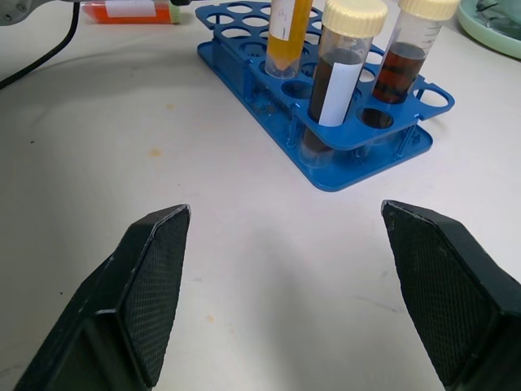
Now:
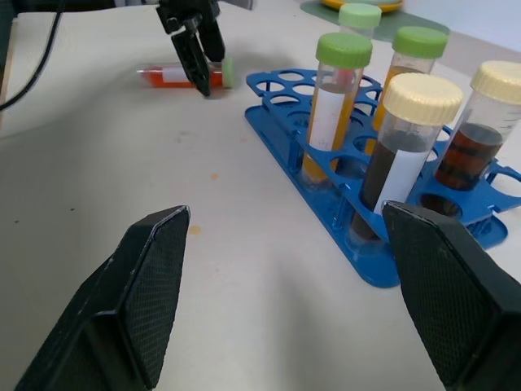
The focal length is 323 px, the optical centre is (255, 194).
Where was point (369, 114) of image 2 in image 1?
[316, 44]
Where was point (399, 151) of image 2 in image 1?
[335, 64]
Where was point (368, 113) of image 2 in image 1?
[315, 43]
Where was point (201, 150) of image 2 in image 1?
[157, 86]
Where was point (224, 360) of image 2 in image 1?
[201, 256]
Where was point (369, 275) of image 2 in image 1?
[322, 183]
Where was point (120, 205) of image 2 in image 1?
[85, 140]
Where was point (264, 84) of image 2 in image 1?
[213, 17]
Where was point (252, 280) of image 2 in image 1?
[219, 194]
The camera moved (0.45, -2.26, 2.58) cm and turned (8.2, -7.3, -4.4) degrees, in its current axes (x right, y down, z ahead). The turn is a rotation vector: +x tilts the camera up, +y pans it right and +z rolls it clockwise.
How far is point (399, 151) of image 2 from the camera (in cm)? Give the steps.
Same point in image 1: (335, 64)
Lens distortion: small
Without the rotation = (335, 64) rotated by (-8.2, 7.3, 4.4) degrees = (384, 119)
Parallax in y = 119 - 151 = -32 px
Pixels from centre = 119 - 194 = -75 px
Depth = (focal length * move down - pixels from centre * move ahead) / parallax = (323 * (-2.26) - (-75) * 2.58) / (-32) = (-729.98 - (-193.5)) / (-32) = -536.48 / (-32) = 16.8 cm
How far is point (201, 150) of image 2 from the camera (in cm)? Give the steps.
Same point in image 1: (157, 86)
Lens distortion: small
Without the rotation = (157, 86) rotated by (-8.2, 7.3, 4.4) degrees = (209, 132)
Parallax in y = 132 - 150 = -18 px
Pixels from centre = 132 - 194 = -62 px
Depth = (focal length * move down - pixels from centre * move ahead) / parallax = (323 * (-2.26) - (-62) * 2.58) / (-18) = (-729.98 - (-159.96)) / (-18) = -570.02 / (-18) = 31.7 cm
